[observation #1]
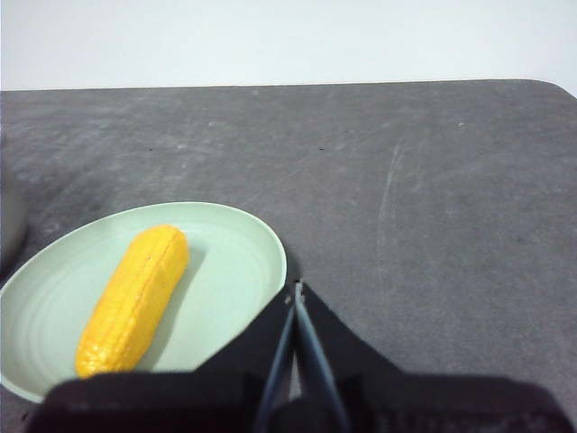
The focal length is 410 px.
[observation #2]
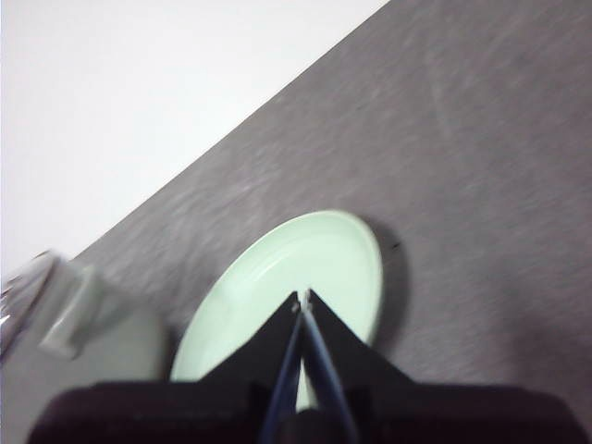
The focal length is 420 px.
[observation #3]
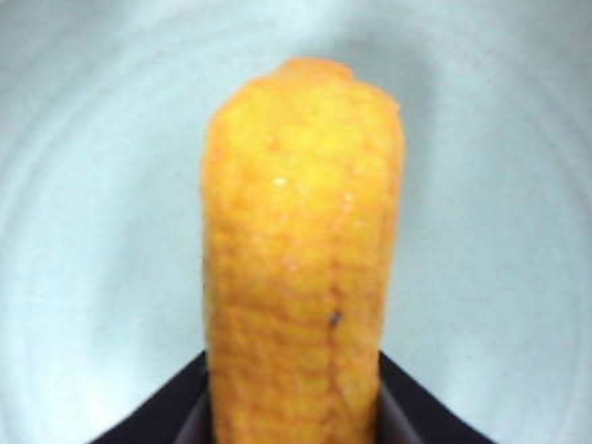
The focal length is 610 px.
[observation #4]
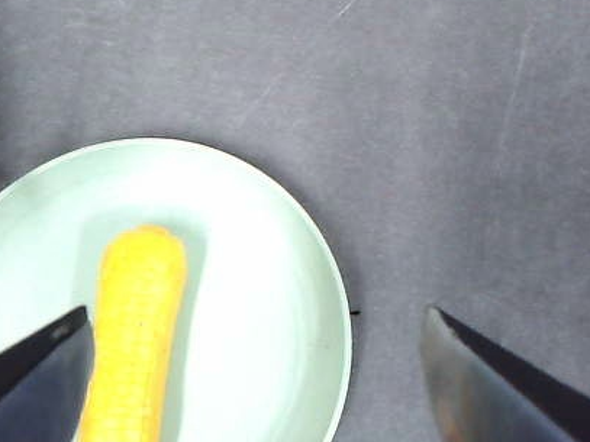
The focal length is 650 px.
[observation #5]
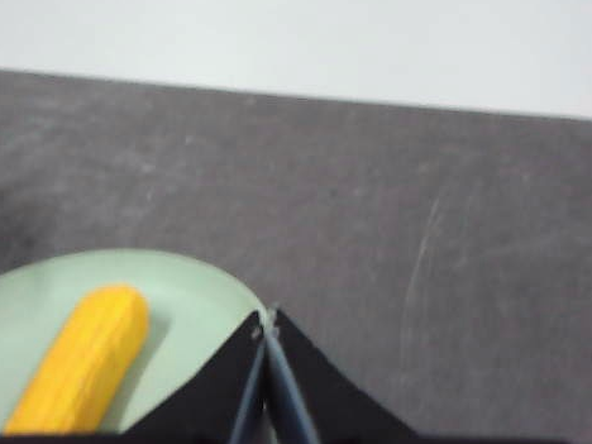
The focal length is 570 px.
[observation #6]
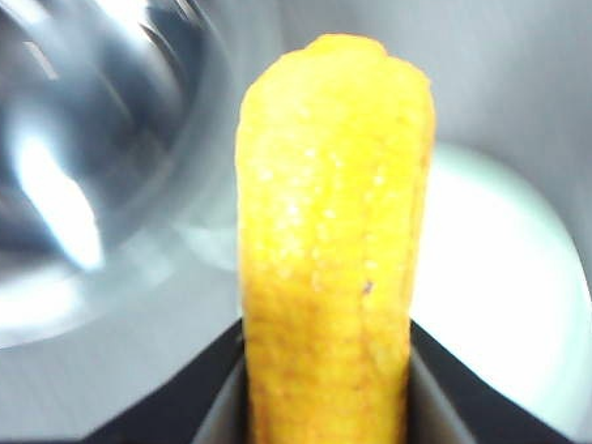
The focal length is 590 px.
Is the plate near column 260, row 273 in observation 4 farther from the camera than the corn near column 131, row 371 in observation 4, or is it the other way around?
Looks like the plate.
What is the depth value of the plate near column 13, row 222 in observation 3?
I'd estimate 14.6 centimetres.
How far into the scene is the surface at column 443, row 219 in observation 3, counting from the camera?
Looks like 15.1 centimetres.
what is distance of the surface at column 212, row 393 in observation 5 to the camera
9.0 centimetres or so.
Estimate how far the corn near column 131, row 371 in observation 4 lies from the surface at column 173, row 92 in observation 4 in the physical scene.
Roughly 16.4 centimetres in a straight line.
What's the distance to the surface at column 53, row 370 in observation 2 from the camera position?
29.2 centimetres from the camera.
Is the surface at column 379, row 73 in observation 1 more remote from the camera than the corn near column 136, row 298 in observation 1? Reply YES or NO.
YES
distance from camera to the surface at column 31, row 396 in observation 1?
Its depth is about 21.4 centimetres.
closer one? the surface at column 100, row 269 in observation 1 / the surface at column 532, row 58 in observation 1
The surface at column 100, row 269 in observation 1, I think.
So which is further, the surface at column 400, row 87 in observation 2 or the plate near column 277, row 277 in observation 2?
I'd go with the surface at column 400, row 87 in observation 2.
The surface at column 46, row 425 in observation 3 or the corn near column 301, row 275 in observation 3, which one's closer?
the corn near column 301, row 275 in observation 3
